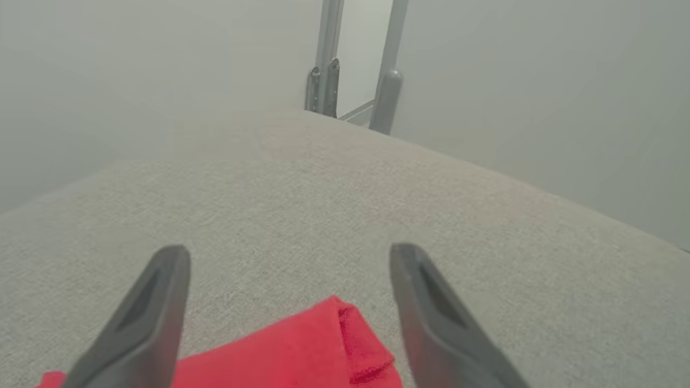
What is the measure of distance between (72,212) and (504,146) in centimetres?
77.0

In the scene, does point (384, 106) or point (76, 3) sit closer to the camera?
point (76, 3)

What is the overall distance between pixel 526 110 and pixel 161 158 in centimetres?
67.1

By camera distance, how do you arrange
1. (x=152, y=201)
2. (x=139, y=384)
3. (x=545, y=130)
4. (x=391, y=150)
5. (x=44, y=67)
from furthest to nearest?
(x=545, y=130) → (x=44, y=67) → (x=391, y=150) → (x=152, y=201) → (x=139, y=384)

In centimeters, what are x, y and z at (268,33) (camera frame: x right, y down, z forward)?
(-14.0, -28.7, 92.2)

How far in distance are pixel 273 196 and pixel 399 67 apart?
63.8 cm

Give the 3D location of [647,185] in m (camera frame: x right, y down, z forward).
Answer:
(0.486, -0.012, 0.863)

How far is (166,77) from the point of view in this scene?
0.764 meters

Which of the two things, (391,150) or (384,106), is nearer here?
(391,150)

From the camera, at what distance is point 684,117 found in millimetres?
802

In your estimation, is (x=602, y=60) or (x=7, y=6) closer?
(x=7, y=6)

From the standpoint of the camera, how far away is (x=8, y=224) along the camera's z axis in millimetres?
313

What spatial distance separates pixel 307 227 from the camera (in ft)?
1.196

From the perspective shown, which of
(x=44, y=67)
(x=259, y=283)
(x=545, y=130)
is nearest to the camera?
(x=259, y=283)

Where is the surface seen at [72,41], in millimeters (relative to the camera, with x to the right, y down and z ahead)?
(-339, -190, 613)

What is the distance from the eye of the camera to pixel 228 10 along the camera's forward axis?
2.685ft

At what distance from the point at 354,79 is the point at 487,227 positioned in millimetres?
726

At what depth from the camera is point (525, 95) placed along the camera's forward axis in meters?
0.889

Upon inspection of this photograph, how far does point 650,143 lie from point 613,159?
56 mm

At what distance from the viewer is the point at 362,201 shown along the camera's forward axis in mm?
408

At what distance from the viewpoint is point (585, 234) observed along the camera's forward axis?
0.411 meters

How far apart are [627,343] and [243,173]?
0.968ft

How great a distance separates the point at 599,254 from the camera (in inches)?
15.39
